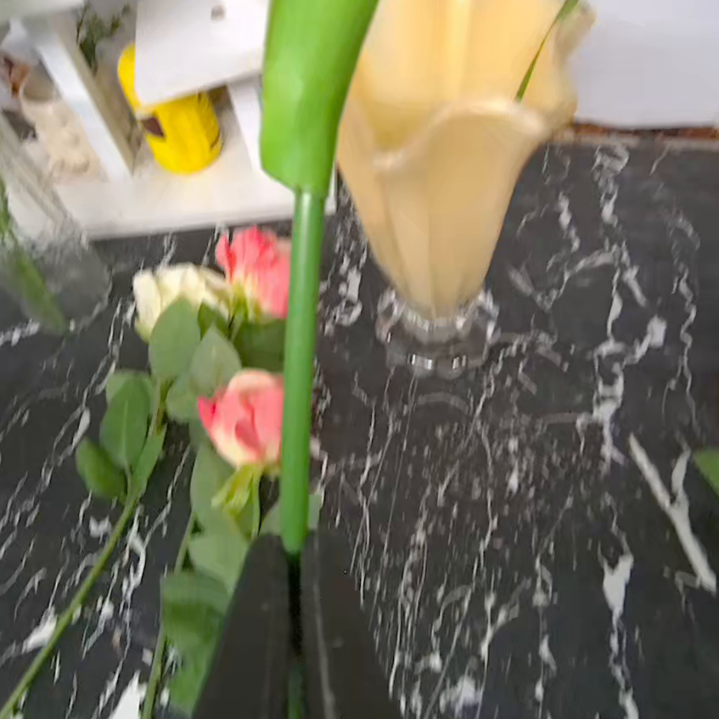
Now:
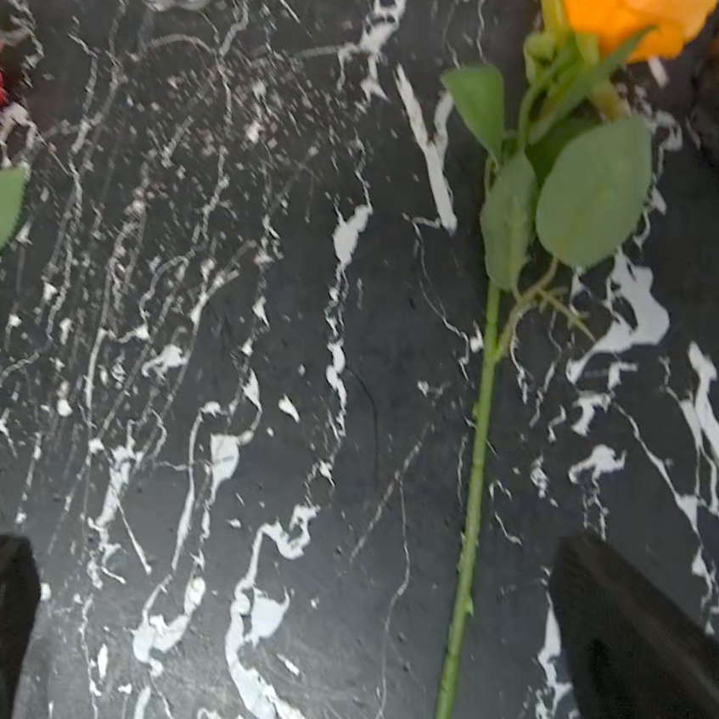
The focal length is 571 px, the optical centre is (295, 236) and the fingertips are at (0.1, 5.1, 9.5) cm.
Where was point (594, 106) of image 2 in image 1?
out of view
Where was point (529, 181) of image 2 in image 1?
out of view
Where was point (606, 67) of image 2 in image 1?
out of view
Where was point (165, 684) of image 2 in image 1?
out of view
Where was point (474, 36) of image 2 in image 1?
[689, 416]
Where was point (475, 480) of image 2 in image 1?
out of view
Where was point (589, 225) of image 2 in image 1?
out of view
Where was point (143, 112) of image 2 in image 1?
[417, 455]
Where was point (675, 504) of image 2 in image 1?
out of view
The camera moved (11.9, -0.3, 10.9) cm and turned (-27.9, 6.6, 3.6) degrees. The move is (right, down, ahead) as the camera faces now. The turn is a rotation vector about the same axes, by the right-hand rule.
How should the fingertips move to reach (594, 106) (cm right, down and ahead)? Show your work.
Match in image 1: out of view, so can't triangulate
Estimated depth: about 25.9 cm
Right of the camera: about 13.6 cm
Down from the camera: about -5.5 cm
From the fingertips = (right, down, depth) - fingertips = (13.6, -5.5, 25.9) - (0.1, 5.1, 9.5) = (13.5, -10.6, 16.4) cm
Between the fingers? no
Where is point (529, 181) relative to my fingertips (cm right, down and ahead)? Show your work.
Match in image 1: out of view, so can't triangulate
Estimated depth: about 24.2 cm
Right of the camera = (x - centre x) * depth / focal length = (529 - 295) * 24.2 / 571 = 9.9 cm
Down from the camera = (y - centre y) * depth / focal length = (181 - 236) * 24.2 / 571 = -2.3 cm
From the fingertips = (right, down, depth) - fingertips = (9.9, -2.3, 24.2) - (0.1, 5.1, 9.5) = (9.8, -7.4, 14.7) cm
Between the fingers? no
